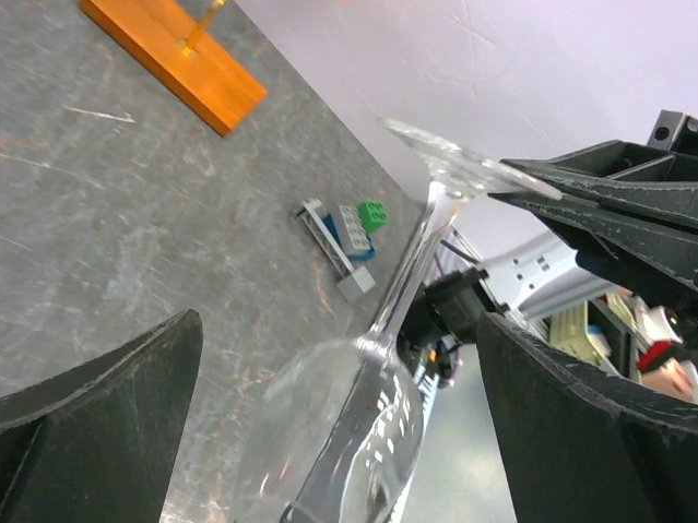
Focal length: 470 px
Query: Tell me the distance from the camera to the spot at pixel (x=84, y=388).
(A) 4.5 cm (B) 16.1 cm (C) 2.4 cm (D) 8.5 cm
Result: D
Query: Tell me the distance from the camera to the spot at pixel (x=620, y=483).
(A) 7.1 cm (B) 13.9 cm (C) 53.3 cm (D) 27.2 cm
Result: A
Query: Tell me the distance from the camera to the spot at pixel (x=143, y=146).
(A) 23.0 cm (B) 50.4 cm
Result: B
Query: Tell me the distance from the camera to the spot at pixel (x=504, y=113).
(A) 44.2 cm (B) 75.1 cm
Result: B
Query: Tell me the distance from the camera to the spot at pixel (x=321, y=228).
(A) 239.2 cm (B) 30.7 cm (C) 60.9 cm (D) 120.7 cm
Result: C
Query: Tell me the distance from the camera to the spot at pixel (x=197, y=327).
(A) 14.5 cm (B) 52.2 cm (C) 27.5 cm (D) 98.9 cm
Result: A
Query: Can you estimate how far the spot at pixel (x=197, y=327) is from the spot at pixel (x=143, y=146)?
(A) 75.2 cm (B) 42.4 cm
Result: B
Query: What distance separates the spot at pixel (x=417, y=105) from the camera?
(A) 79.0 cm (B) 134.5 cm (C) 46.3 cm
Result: A
